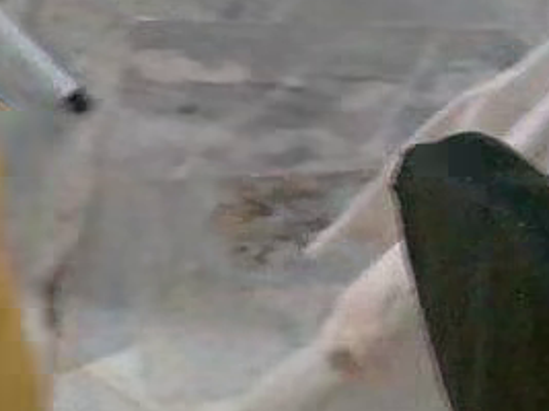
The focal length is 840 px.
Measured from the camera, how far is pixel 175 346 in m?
0.960

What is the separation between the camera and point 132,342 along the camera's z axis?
37.27 inches

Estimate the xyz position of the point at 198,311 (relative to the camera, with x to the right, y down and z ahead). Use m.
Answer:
(-0.091, 0.123, 0.992)

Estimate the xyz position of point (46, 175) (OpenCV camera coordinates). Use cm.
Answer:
(-28.9, -3.8, 103.2)

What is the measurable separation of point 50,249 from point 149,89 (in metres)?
0.308

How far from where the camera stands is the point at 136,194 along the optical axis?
106.0cm

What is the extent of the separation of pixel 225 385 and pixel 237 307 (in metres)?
0.099

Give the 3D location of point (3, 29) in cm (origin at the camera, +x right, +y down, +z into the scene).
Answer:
(-36.2, -23.4, 106.6)

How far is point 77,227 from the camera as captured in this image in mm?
1003

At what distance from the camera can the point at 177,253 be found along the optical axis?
40.52 inches

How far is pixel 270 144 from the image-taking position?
1184mm

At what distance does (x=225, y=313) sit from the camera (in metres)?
1.003

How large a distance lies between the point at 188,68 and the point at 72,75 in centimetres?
17.5

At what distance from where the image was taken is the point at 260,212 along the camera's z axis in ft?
3.627

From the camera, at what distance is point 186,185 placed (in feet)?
3.580
